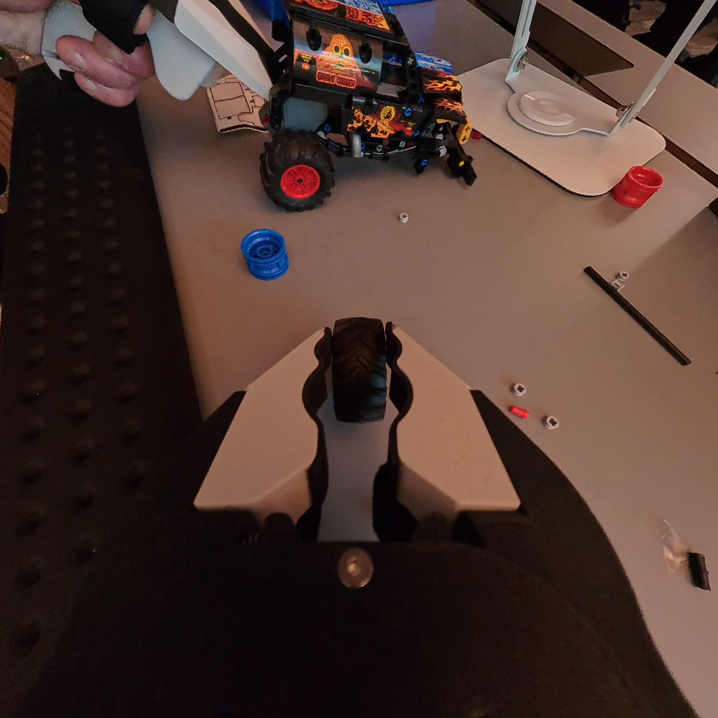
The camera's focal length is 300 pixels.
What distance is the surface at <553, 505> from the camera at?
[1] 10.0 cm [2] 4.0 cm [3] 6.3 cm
3
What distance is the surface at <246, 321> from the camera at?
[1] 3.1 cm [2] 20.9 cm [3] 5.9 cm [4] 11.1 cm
2
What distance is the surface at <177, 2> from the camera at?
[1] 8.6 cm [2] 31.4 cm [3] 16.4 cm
3
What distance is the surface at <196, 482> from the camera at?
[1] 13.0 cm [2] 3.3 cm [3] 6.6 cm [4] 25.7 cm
3
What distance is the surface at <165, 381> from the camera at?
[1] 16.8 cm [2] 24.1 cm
1
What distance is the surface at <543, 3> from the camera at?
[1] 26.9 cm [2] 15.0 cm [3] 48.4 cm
3
